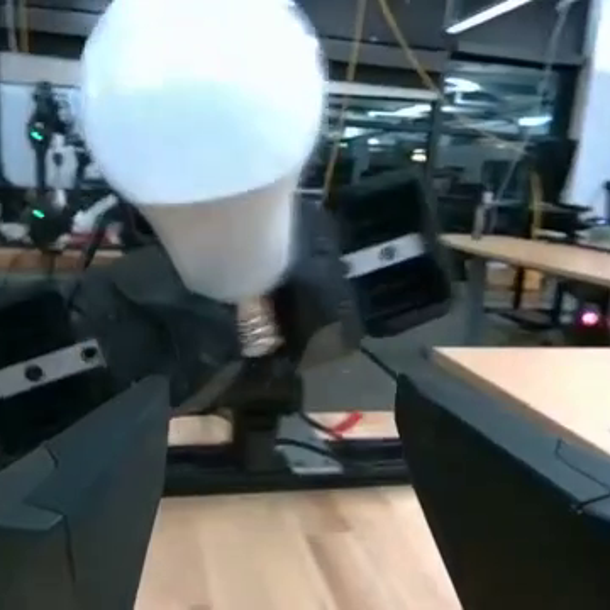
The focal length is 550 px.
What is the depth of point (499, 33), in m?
4.552
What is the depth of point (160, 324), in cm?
17.4
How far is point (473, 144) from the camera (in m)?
4.606
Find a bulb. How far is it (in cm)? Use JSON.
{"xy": [204, 100], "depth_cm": 11.8}
